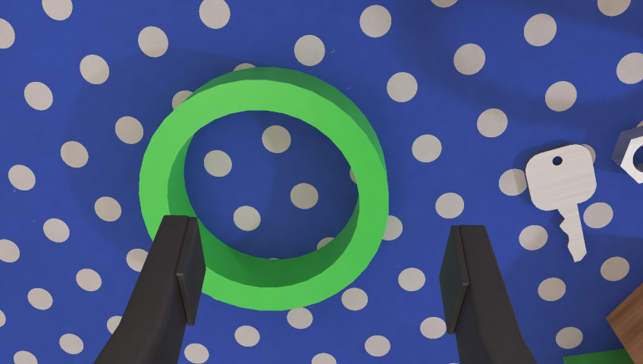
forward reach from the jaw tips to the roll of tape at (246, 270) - 8.6 centimeters
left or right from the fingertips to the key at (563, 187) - right
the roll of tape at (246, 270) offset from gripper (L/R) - left: 3.5 centimeters
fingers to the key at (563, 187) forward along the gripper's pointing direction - 10.5 centimeters
